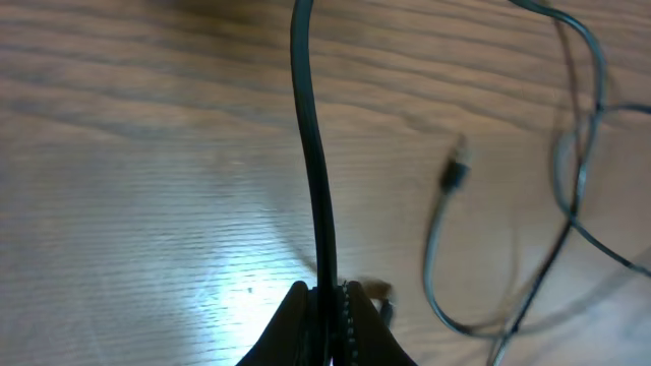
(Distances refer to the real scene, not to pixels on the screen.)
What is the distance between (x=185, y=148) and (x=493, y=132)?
0.210m

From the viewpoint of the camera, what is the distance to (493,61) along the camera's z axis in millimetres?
228

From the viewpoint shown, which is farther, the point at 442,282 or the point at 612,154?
the point at 612,154

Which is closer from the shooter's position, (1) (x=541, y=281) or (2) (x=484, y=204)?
(2) (x=484, y=204)

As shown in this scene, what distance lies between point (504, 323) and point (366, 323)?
0.930ft

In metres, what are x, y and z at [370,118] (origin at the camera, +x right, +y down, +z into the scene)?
(0.027, -0.041, 0.211)

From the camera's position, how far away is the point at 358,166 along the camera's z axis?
8.49 inches

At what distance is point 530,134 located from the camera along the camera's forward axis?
25.1 centimetres

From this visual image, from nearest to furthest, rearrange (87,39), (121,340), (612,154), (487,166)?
1. (87,39)
2. (121,340)
3. (487,166)
4. (612,154)

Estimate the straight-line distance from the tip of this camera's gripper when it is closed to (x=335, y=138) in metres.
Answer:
0.128

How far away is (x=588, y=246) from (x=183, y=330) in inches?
13.57

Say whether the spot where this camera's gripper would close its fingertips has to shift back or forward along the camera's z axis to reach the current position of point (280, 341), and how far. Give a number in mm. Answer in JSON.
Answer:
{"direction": "back", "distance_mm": 34}

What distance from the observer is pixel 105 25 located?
16.0cm

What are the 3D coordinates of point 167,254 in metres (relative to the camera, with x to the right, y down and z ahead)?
(-0.094, 0.042, 0.193)

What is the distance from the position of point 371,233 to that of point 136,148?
0.153 m

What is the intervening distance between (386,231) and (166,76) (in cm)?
16.6

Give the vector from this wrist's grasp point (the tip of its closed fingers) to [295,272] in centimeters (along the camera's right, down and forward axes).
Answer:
(-2.1, 2.6, 12.4)

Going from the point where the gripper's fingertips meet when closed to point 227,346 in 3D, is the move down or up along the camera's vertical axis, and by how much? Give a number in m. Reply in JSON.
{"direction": "down", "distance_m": 0.074}

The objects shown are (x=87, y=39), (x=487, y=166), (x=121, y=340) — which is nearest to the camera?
(x=87, y=39)

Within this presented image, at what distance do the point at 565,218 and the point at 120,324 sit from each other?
344 mm

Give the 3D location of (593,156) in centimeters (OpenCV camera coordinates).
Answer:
(22.4, -2.3, 27.6)

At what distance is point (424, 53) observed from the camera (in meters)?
0.212

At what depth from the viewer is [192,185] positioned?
188 millimetres

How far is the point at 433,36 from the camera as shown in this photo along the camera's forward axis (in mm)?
211

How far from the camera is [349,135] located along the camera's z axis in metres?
0.209

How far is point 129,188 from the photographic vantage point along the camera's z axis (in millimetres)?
179

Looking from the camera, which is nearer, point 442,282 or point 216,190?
point 216,190
